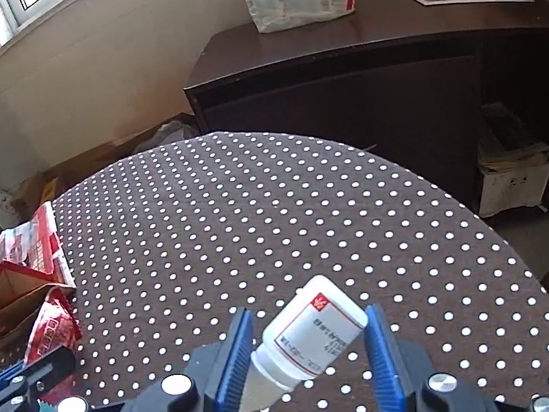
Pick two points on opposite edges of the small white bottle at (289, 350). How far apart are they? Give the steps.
Real size ≈ 2.3 cm
Edge pixels: (265, 328), (316, 376)
Size in pixels = √((316 − 265)² + (376 − 328)²) = 70 px
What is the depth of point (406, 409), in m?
0.071
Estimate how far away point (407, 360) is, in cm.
8.6
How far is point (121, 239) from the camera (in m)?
0.252
